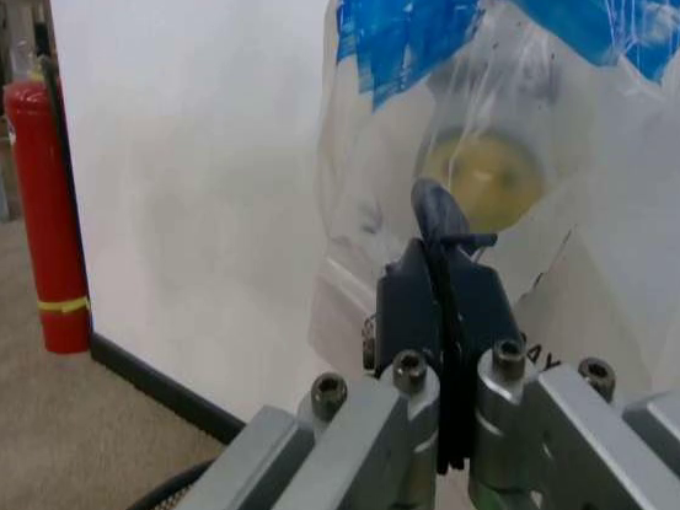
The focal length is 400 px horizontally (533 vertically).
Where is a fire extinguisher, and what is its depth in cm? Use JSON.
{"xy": [47, 204], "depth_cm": 79.0}
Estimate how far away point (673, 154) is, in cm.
34.7
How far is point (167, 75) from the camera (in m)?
0.602
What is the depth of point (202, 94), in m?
0.578
